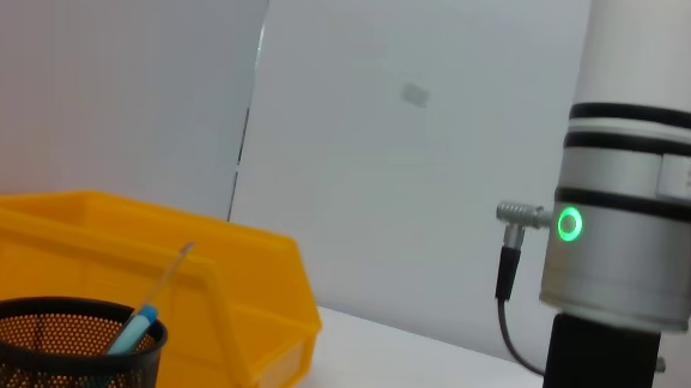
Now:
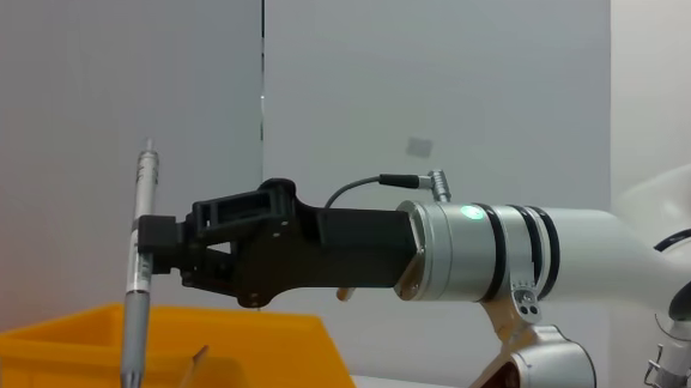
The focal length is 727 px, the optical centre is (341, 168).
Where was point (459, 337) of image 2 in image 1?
[418, 285]
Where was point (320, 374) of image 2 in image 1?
[286, 294]
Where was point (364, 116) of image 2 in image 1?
[366, 53]
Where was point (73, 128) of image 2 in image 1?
[76, 5]
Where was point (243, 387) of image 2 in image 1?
[216, 290]
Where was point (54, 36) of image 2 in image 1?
out of view
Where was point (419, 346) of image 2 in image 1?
[378, 287]
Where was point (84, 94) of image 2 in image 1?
out of view
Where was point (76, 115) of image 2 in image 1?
out of view
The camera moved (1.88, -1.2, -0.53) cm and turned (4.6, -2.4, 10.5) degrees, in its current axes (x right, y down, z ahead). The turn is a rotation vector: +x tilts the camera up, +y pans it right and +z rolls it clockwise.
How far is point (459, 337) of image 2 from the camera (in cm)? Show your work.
In image 1: (418, 285)
Lens distortion: small
Without the rotation = (418, 285) rotated by (-4.6, 2.4, -10.5) degrees = (476, 327)
Disparity in x = 476 - 459 = 17 px
Pixels from centre = 476 - 341 = 135 px
Depth = (focal length * move right - pixels from centre * move ahead) / disparity = (727 * 1.88 - 135 * (-0.53)) / 17 = (1366.76 - (-71.55)) / 17 = 1438.31 / 17 = 84.6 cm
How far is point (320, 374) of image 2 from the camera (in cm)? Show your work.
In image 1: (286, 294)
Lens distortion: small
Without the rotation = (286, 294) rotated by (-4.6, 2.4, -10.5) degrees = (345, 360)
Disparity in x = 345 - 320 = 25 px
Pixels from centre = 345 - 341 = 4 px
Depth = (focal length * move right - pixels from centre * move ahead) / disparity = (727 * 1.88 - 4 * (-0.53)) / 25 = (1366.76 - (-2.12)) / 25 = 1368.88 / 25 = 54.8 cm
